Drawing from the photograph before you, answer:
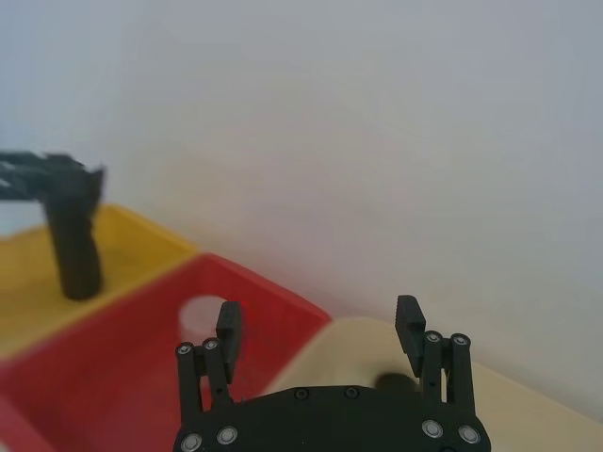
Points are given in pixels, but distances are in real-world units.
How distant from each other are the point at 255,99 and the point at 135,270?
25.0 centimetres

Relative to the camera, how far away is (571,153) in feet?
0.866

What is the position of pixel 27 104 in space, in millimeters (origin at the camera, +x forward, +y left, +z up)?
(563, 423, 186)

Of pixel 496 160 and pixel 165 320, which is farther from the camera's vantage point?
pixel 165 320

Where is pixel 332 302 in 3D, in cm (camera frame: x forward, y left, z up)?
(42.9, -3.3, -8.9)

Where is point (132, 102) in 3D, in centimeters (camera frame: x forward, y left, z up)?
(46.3, 21.5, 15.6)

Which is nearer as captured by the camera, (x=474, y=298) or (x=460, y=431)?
(x=460, y=431)

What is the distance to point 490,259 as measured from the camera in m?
0.326

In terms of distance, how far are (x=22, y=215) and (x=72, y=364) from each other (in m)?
0.285

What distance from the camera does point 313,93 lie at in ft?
1.138

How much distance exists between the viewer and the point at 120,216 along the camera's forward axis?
0.454m

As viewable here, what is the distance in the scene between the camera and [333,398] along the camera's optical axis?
109 millimetres

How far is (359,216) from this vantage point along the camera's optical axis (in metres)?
0.375

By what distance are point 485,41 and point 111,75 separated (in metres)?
0.425

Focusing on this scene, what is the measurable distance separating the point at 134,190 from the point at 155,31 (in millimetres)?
219

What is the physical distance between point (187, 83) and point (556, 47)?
1.129ft

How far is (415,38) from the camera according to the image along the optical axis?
28.6 centimetres

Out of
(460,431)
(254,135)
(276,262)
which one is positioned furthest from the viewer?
(276,262)

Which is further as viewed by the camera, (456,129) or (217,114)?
(217,114)

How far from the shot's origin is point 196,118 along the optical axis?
0.426 metres

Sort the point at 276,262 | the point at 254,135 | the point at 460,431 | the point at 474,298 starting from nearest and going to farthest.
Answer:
1. the point at 460,431
2. the point at 474,298
3. the point at 254,135
4. the point at 276,262

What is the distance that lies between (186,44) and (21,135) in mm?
407

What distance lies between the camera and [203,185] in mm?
461
